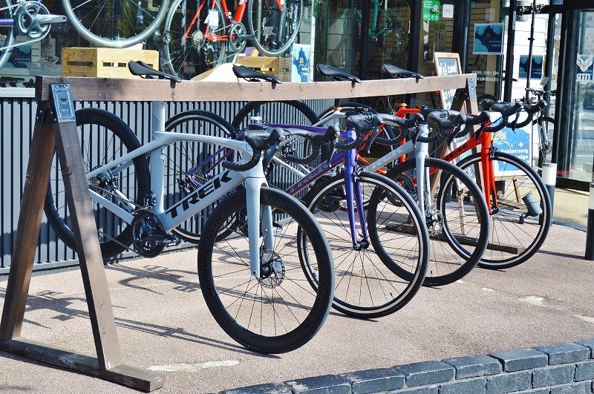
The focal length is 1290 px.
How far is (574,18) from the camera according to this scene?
16.4 m

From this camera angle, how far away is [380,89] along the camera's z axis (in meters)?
8.93

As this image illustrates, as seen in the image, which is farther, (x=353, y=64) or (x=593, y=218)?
(x=353, y=64)

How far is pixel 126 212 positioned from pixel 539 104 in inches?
141

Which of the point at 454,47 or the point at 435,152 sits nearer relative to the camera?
the point at 435,152

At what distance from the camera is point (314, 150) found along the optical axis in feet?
22.3

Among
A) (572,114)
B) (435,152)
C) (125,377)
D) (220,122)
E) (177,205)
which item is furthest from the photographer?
(572,114)

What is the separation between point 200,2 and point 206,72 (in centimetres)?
71

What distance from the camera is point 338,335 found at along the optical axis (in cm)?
690

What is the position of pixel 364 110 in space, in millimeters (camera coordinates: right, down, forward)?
(442, -561, 8394)

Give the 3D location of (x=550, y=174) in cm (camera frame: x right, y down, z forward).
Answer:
(215, -19, 1092)

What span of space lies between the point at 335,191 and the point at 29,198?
2.17m

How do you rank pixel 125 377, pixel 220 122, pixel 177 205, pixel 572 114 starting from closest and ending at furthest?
pixel 125 377, pixel 177 205, pixel 220 122, pixel 572 114

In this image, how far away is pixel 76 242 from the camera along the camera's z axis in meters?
5.79

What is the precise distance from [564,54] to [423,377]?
450 inches

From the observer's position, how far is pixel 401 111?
10978 millimetres

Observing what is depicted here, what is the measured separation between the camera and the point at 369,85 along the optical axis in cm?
877

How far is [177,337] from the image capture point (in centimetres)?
675

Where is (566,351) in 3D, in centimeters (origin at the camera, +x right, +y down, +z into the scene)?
(138, 79, 661)

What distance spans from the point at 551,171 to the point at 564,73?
6.02 m

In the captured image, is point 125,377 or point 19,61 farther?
point 19,61

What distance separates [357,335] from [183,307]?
3.90 feet

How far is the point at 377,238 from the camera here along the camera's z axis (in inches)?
333
